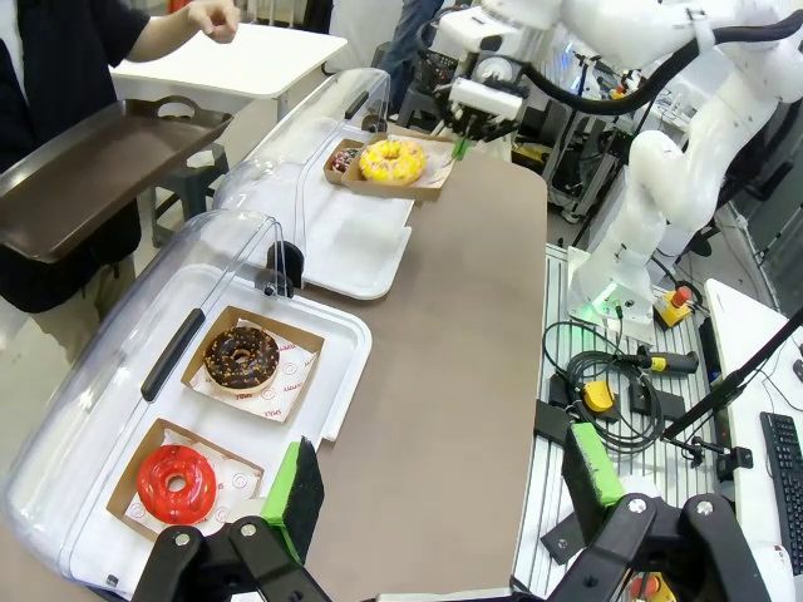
<question>Give your best guess for how wide the yellow donut near [389, 162] is. Measure in centimeters.</question>
<answer>About 9.2 cm</answer>
<question>Taking depth into account, what's the distance between the yellow donut near [389, 162] and the red-glazed donut near [185, 507], in centimeters?</question>
<answer>About 50.4 cm</answer>
<question>Hey, which is nearer the camera, the red-glazed donut near [185, 507] or the chocolate donut near [241, 358]?</question>
<answer>The red-glazed donut</answer>
